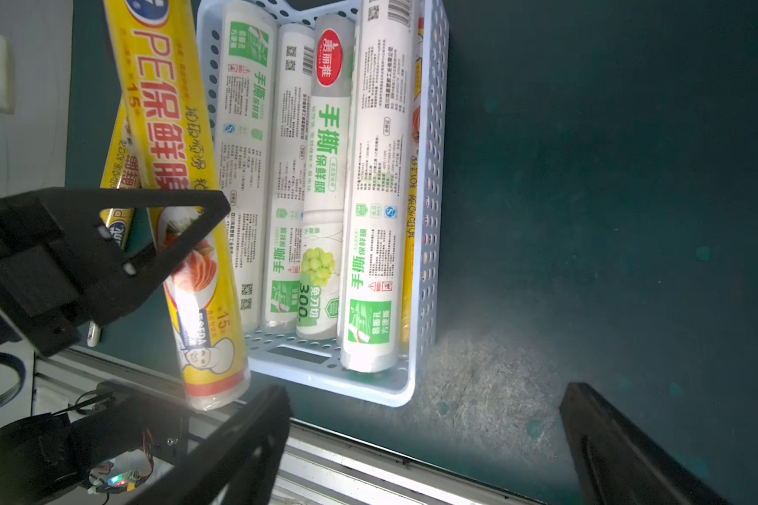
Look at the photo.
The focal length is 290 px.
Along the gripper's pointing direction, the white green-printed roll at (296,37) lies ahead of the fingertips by 29 centimeters.
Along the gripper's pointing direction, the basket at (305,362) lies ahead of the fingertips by 12 centimeters.
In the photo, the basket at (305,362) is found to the left of the gripper.
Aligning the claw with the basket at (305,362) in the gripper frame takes 10 centimeters left and 12 centimeters down.
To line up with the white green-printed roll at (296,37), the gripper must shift left.
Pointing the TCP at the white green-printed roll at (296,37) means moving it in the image up.
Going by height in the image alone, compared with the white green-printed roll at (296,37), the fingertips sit lower.
